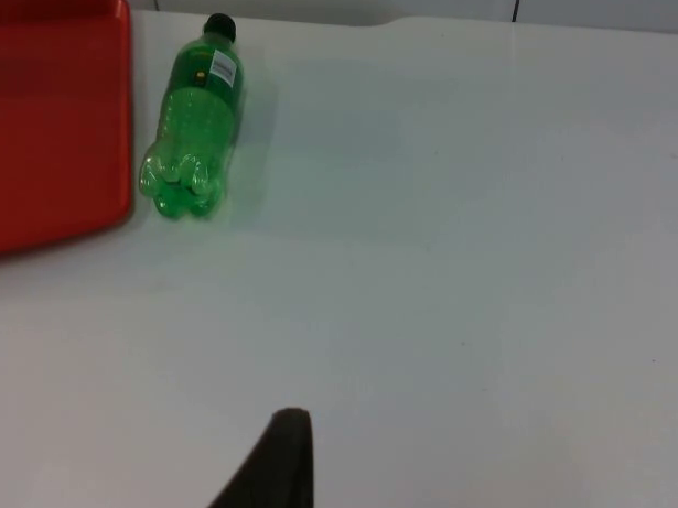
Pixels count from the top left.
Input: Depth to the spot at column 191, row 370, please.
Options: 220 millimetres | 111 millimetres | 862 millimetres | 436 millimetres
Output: 436 millimetres
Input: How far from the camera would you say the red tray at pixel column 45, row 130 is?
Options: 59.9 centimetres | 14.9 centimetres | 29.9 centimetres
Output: 59.9 centimetres
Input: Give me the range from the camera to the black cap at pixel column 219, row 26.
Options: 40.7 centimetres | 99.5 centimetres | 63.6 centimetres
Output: 63.6 centimetres
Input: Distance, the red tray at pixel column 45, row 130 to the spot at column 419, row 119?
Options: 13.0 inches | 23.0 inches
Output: 13.0 inches
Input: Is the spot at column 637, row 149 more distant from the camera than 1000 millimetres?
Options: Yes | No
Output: No
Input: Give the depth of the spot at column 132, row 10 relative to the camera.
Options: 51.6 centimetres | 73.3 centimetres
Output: 73.3 centimetres
